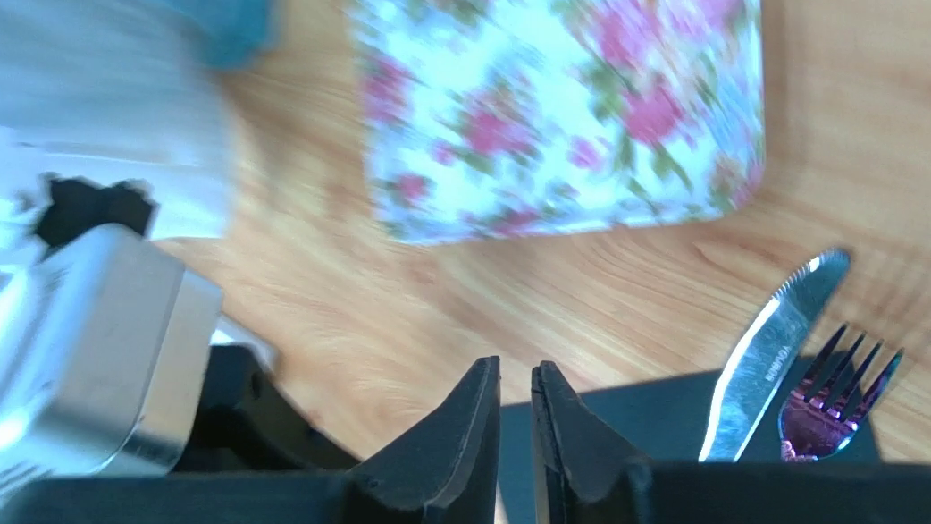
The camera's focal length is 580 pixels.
The gripper's remaining advance to be level with the knife is fifty-six millimetres.
The axial distance from the jaws to the purple fork is twenty-nine millimetres.
Relative to my fingers, the knife is on my right.
Relative to the jaws, the side-to-side position of the purple fork is one hundred twenty-four millimetres to the right.
